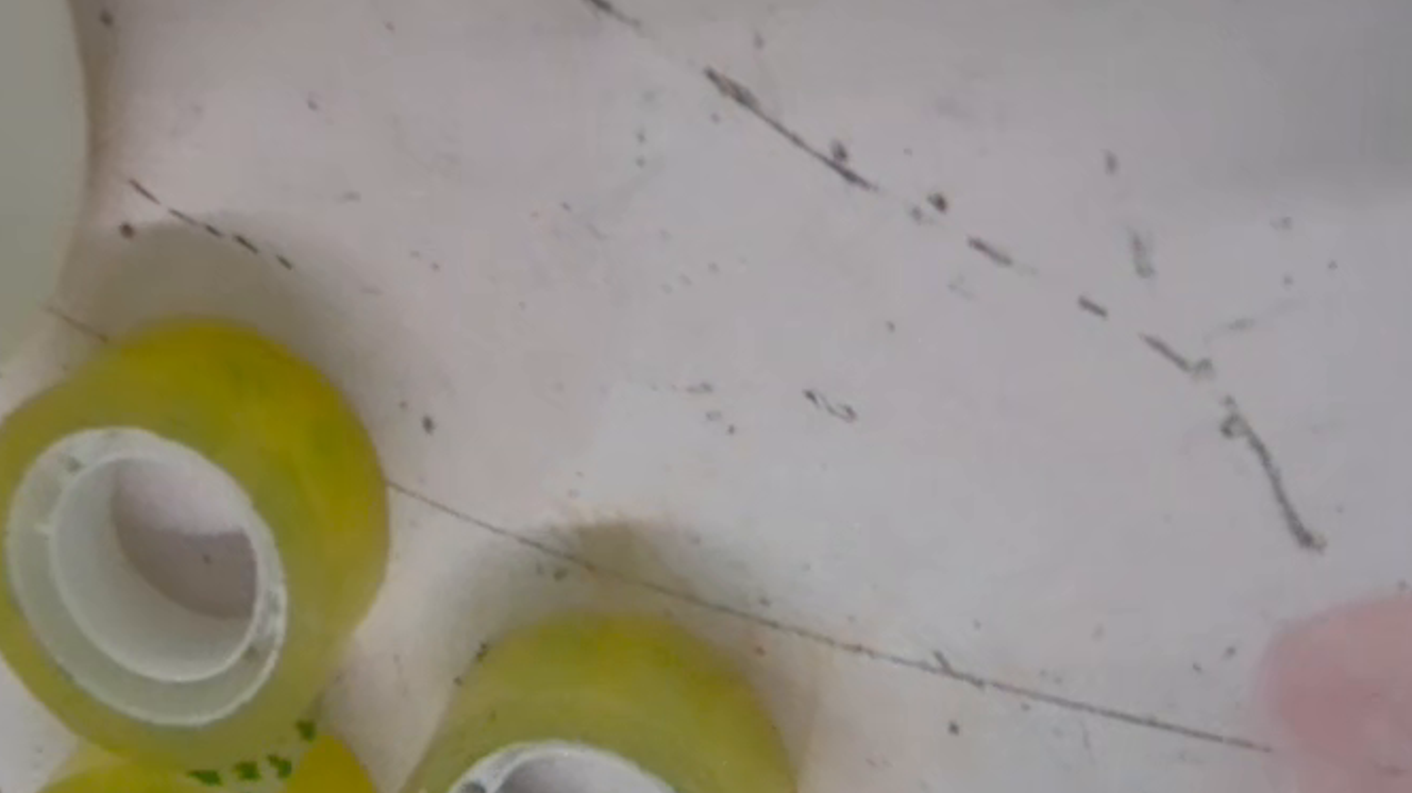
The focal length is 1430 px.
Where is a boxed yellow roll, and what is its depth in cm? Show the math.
Location: (190, 422)
Endpoints: (83, 735), (260, 337)
Apparent size = √((260 - 83)² + (735 - 337)²) = 436 px
Real size ≈ 5.0 cm
Depth = focal length · real size / apparent size = 1430 · 5.0 / 436 = 16.4 cm
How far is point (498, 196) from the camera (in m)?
0.161
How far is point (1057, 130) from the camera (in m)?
0.146
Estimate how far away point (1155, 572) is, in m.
0.158
